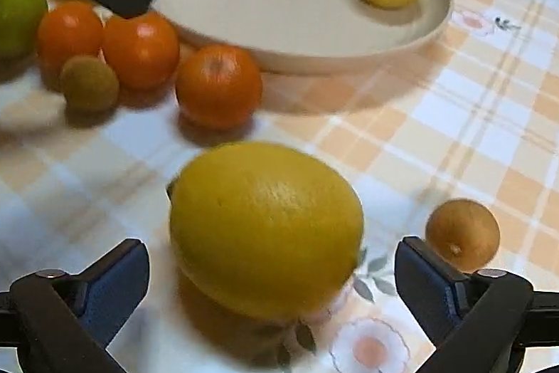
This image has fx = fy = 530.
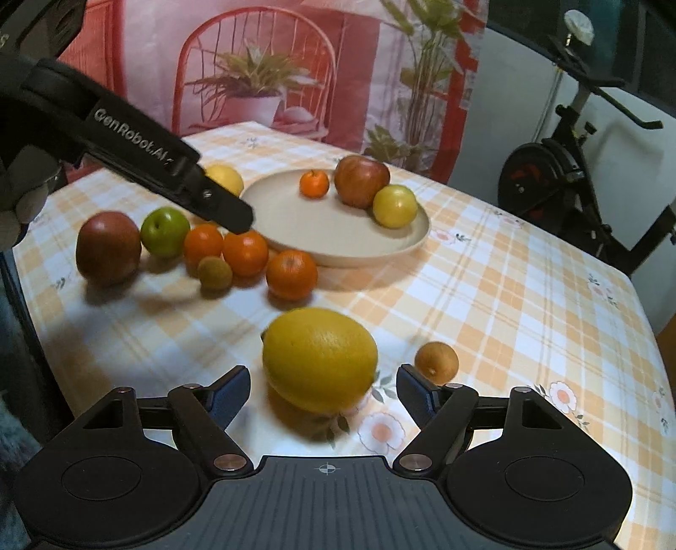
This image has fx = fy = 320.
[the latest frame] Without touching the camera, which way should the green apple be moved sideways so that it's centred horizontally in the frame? right
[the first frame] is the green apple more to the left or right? left
